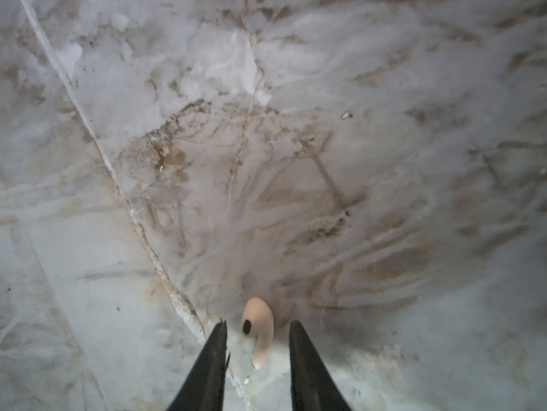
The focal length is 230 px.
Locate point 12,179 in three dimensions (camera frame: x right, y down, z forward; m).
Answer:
(-0.171, -0.016, 0.139)

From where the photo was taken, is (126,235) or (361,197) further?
(126,235)

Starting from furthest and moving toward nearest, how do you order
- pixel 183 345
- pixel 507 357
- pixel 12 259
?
pixel 12 259 → pixel 183 345 → pixel 507 357

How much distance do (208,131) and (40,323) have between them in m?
0.17

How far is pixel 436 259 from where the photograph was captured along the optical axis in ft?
0.31

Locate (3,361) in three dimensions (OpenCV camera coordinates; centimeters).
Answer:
(-19.7, 10.7, 15.5)

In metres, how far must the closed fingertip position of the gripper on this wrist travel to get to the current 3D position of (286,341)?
0.02

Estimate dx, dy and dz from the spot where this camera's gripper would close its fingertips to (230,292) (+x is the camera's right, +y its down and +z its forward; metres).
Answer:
(-0.014, -0.009, 0.020)

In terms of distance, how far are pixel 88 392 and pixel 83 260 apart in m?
0.08

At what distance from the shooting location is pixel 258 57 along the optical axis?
10.2 centimetres

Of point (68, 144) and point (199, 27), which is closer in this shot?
point (199, 27)

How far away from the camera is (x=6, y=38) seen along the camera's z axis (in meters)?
0.13

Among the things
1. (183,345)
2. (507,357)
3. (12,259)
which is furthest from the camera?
(12,259)

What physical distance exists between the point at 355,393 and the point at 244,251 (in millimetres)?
77

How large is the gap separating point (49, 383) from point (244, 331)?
15.4cm

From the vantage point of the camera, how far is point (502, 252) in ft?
0.30

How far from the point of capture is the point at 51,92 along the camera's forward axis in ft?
0.42

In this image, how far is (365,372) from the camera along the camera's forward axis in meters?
0.10

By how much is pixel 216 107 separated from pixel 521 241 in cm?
13.1

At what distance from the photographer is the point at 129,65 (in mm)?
115

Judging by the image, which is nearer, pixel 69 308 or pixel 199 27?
pixel 199 27

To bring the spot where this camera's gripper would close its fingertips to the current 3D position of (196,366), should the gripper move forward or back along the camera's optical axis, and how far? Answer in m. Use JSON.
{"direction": "back", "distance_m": 0.026}

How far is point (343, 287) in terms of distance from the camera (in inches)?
4.06

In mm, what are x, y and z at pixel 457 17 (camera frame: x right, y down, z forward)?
(66, -64, 87)

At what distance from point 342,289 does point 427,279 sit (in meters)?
0.03

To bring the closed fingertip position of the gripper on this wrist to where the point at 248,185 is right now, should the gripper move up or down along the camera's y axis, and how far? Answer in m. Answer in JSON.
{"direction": "up", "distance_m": 0.058}

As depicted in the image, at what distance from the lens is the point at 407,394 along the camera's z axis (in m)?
0.10
